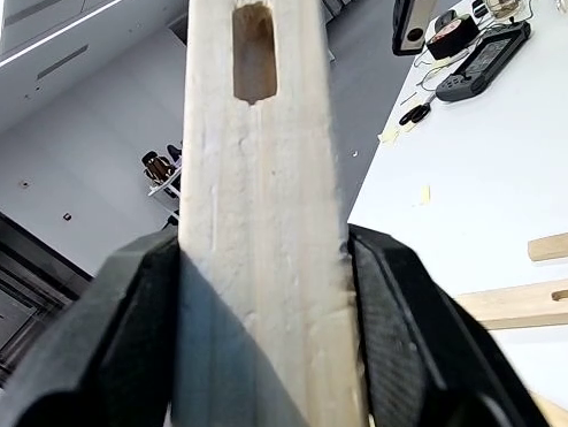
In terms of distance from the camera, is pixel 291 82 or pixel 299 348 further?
pixel 291 82

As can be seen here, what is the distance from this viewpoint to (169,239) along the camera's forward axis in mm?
81

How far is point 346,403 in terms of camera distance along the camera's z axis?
0.222 feet

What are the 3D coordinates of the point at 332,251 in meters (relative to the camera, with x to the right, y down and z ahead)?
(0.011, 0.009, 0.079)

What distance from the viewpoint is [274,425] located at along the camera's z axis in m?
0.067

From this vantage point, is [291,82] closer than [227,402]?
No

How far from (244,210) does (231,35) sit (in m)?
0.054

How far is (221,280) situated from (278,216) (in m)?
0.020

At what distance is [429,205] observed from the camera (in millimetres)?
618

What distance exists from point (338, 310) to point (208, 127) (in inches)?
2.24

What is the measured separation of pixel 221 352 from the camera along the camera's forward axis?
0.072 metres

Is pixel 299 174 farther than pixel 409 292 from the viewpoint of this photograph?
Yes

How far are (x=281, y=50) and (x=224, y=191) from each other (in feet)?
0.147

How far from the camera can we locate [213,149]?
0.091 m

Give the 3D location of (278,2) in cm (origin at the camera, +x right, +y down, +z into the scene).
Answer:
(-0.1, -6.2, 10.5)

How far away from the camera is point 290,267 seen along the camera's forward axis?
0.078 metres

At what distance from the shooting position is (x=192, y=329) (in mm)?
74

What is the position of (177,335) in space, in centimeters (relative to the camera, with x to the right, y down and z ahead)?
(-2.3, 2.6, 7.4)

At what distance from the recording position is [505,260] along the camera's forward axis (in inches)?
16.80

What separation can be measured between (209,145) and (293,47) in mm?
37
